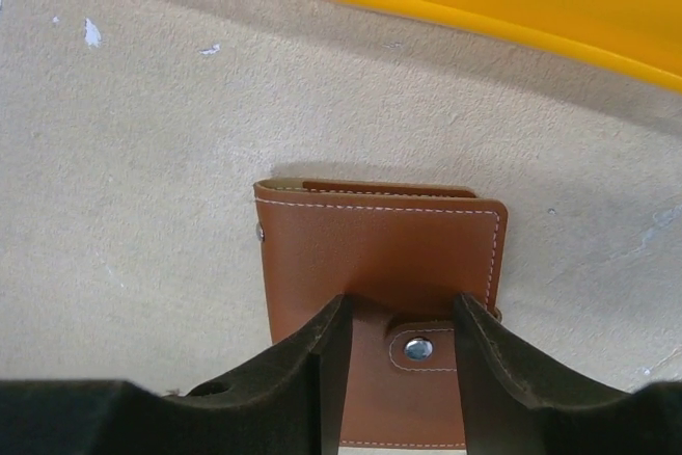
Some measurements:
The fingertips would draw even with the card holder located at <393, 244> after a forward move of 13mm.
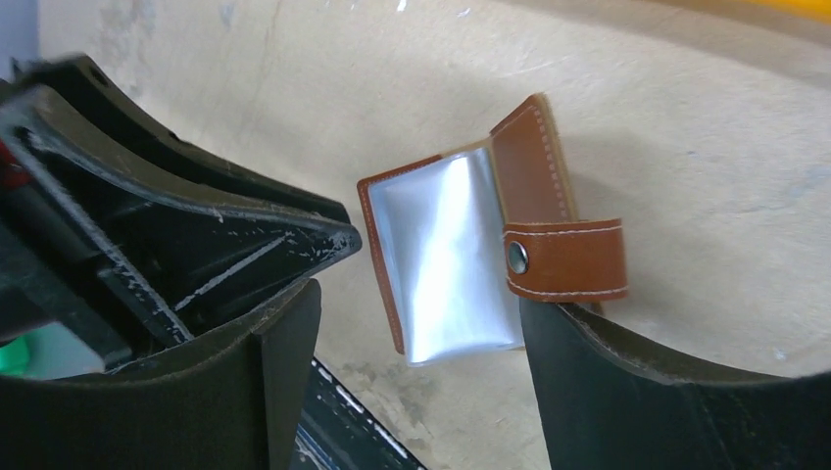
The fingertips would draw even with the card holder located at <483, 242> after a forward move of 41mm.
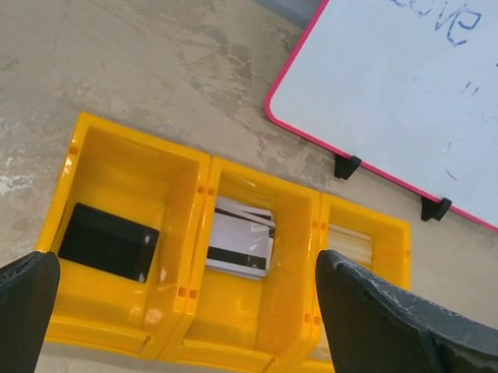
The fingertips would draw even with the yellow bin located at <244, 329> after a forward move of 111mm.
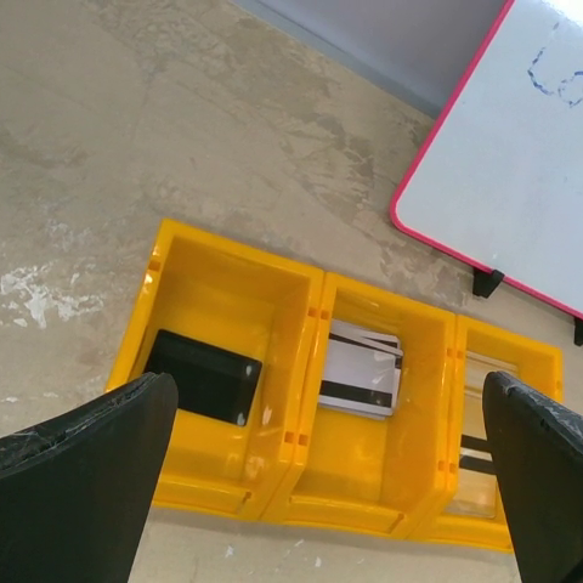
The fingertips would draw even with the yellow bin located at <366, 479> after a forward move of 101mm.
